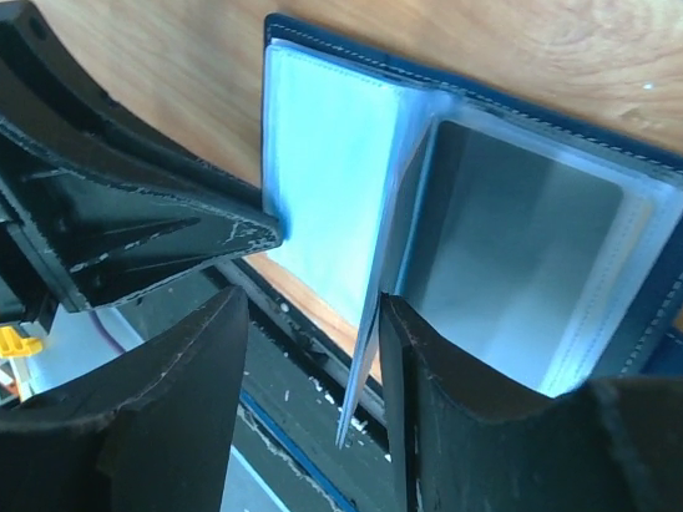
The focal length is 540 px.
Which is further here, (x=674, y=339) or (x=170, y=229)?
(x=170, y=229)

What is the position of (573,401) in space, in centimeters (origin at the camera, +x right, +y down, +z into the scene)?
(1.6, 1.0, 3.6)

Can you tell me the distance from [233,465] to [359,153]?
0.279 m

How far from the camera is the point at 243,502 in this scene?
0.387 meters

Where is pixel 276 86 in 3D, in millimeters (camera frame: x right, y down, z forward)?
(-24, -61, 191)

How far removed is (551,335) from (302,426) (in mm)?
176

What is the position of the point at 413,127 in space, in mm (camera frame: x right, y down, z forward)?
(21, -39, 160)

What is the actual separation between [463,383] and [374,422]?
0.186 m

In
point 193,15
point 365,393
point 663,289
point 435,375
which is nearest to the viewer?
point 435,375

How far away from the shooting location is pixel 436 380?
0.274 ft

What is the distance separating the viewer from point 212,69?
0.768 ft

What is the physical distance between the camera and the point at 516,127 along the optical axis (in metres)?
0.142

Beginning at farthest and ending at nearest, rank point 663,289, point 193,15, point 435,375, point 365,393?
1. point 365,393
2. point 193,15
3. point 663,289
4. point 435,375

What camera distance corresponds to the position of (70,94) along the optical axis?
0.180 meters

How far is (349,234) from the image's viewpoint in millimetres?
197

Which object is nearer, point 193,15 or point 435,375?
point 435,375

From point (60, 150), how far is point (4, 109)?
0.063ft

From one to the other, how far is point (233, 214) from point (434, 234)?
3.02 inches

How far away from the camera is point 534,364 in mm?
165

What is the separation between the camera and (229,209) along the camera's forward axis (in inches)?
7.93

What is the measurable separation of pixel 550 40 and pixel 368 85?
53mm

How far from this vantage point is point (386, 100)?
0.522ft

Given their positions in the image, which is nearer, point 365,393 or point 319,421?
point 365,393
